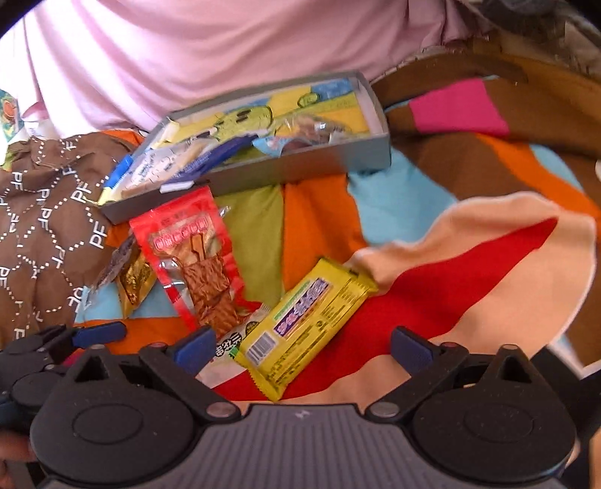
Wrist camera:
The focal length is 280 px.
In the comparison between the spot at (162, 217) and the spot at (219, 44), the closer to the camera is the spot at (162, 217).
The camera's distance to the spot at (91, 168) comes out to 0.307 metres.
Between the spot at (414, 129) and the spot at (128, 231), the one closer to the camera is the spot at (414, 129).
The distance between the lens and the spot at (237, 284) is 0.231 metres.
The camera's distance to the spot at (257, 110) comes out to 0.398 metres.
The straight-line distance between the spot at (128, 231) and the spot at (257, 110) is 0.270 metres.
